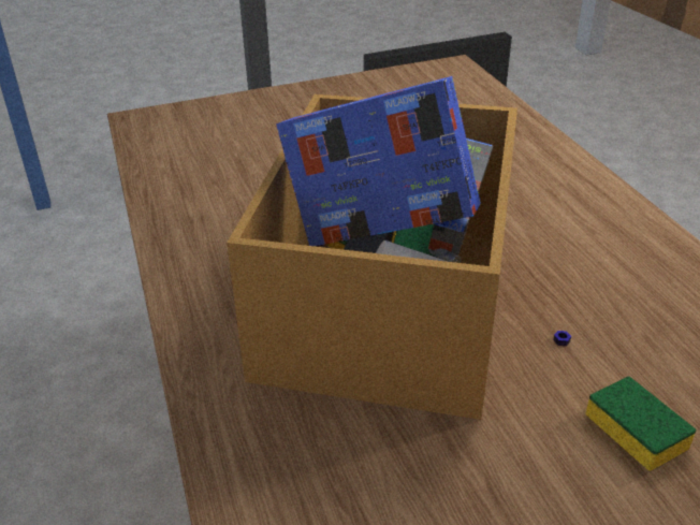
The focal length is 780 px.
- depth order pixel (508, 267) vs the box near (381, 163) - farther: pixel (508, 267)
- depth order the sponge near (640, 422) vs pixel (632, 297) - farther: pixel (632, 297)
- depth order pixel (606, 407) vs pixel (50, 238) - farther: pixel (50, 238)
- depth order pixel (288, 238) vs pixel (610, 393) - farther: pixel (288, 238)
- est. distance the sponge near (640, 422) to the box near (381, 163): 417 mm
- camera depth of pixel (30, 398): 1943 mm
